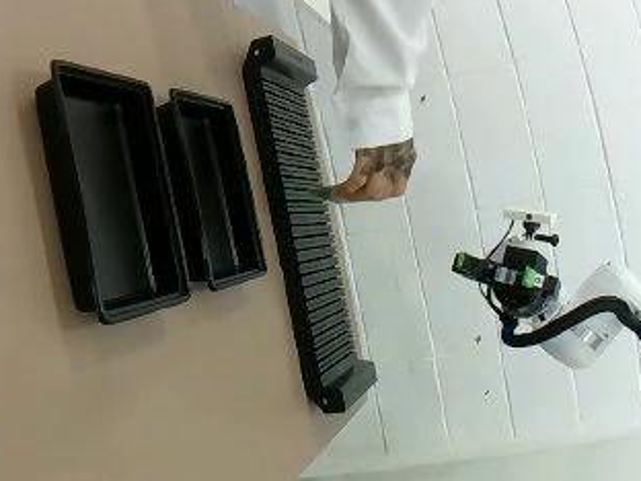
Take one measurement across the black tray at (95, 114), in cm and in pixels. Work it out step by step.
Real size ≈ 18.9 cm
Edges: (88, 68), (135, 317)
Size in the image = √((135 - 88)² + (317 - 68)²) = 253 px
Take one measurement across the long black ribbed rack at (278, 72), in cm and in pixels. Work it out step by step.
Real size ≈ 47.3 cm
Edges: (272, 38), (346, 411)
Size in the image = √((346 - 272)² + (411 - 38)²) = 380 px
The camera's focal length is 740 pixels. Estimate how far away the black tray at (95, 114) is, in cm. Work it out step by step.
Distance from the camera = focal length × real size / size in the image = 740 × 18.9 / 253 = 55.3 cm
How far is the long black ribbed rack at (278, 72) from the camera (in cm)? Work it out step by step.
Distance from the camera = focal length × real size / size in the image = 740 × 47.3 / 380 = 92.1 cm
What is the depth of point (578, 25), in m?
1.745
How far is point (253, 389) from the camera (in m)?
0.776
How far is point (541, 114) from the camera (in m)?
1.841
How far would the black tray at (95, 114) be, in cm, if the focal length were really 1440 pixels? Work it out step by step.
Distance from the camera = focal length × real size / size in the image = 1440 × 18.9 / 253 = 107.6 cm
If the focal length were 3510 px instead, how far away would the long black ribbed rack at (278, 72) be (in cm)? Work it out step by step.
Distance from the camera = focal length × real size / size in the image = 3510 × 47.3 / 380 = 436.9 cm
